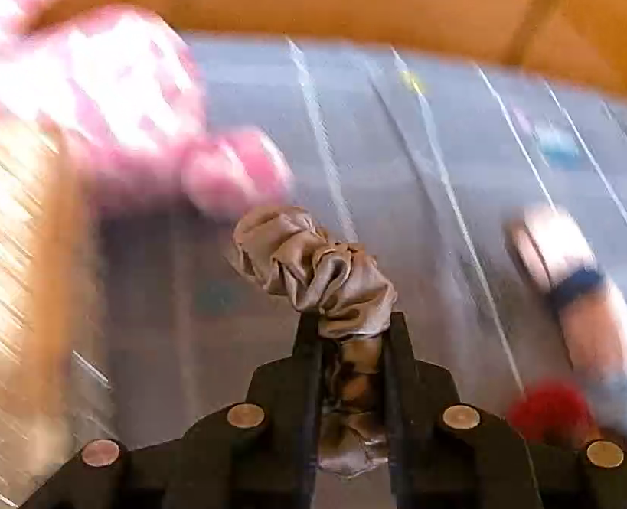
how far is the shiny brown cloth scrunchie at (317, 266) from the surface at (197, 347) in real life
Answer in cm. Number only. 14.0
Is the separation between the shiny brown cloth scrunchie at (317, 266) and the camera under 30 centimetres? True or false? True.
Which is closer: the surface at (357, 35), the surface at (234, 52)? surface at (234, 52)
